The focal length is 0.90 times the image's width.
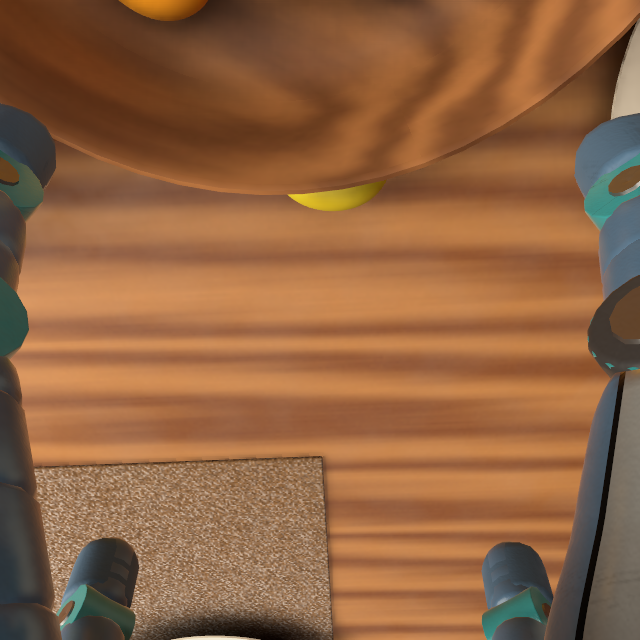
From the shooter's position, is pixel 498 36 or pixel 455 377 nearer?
pixel 498 36

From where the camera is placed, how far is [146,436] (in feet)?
1.421

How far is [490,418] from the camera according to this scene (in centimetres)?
42.5

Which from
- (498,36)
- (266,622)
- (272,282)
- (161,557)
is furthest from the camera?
(266,622)

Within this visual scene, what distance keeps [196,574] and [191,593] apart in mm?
27

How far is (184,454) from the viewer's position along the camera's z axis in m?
0.442

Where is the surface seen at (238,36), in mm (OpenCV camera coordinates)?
(-40, -139, 282)

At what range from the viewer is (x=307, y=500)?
0.461 m

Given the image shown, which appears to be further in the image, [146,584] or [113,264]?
[146,584]

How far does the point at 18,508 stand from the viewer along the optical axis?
0.050 metres

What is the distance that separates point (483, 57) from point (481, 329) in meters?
0.184

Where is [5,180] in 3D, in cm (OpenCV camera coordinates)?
(-4.3, -1.9, 7.9)

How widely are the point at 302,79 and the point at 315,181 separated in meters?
0.070

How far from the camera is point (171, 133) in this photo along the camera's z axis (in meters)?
0.258

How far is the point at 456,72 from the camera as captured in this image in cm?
26.1

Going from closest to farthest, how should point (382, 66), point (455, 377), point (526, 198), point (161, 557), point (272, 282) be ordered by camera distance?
1. point (382, 66)
2. point (526, 198)
3. point (272, 282)
4. point (455, 377)
5. point (161, 557)

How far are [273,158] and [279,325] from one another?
5.92 inches

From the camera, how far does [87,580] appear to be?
13.3 centimetres

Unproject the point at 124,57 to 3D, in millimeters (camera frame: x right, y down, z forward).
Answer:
(-92, -124, 273)

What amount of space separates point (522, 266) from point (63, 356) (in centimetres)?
31.3

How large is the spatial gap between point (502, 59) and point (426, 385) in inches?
8.93

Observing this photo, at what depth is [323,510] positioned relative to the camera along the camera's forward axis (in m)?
0.466

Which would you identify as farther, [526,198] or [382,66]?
[526,198]
